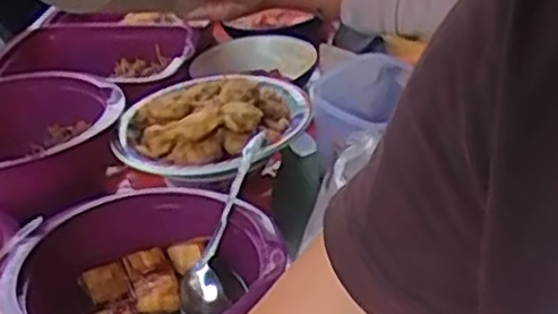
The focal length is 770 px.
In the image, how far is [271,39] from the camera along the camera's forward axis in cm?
104.1

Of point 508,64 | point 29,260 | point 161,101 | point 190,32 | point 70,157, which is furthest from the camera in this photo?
point 190,32

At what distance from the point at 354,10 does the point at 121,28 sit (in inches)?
19.66

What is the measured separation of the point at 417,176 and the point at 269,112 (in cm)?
55.7

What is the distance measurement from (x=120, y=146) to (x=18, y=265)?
20.0 centimetres

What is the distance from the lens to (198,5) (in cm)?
72.0

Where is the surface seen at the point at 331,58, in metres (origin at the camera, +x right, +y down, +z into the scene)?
(0.065, -0.124, 0.982)

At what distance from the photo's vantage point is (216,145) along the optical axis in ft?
2.515

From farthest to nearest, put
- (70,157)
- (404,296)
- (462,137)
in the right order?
1. (70,157)
2. (404,296)
3. (462,137)

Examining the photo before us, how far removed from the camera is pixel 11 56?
3.407 ft

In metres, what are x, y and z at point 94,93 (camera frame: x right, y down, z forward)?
(-0.215, -0.074, 0.887)

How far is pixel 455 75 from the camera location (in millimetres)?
247

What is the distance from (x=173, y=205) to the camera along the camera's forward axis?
2.353 feet

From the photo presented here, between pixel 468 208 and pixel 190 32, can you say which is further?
pixel 190 32

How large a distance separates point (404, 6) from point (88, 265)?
14.28 inches

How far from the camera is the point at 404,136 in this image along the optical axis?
0.875 ft

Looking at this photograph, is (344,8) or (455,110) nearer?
(455,110)

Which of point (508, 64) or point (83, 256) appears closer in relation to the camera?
point (508, 64)

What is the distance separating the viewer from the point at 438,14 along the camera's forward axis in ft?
2.072

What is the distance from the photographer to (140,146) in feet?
2.608

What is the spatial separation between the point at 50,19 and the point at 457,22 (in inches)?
38.63

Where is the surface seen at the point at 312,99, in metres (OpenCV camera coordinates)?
(0.035, -0.060, 0.809)

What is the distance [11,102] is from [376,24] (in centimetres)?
45.4
